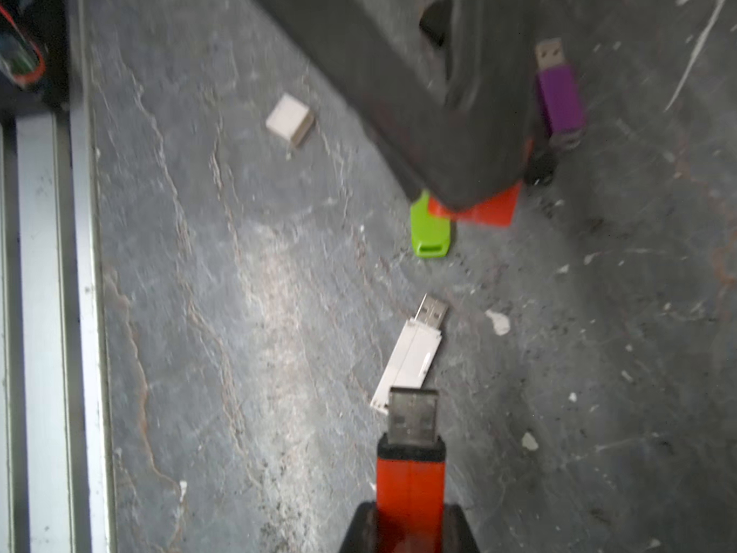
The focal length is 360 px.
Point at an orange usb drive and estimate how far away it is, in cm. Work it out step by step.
Location: (411, 449)
Endpoints: (376, 492), (443, 493)
Size in pixels = √((443 - 376)² + (493 - 492)²) = 67 px
Physical size ≈ 1.6 cm
Depth = focal length × physical size / size in pixels = 360 × 1.6 / 67 = 8.6 cm
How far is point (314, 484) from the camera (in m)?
0.168
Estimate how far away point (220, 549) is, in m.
0.166
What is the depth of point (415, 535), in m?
0.089
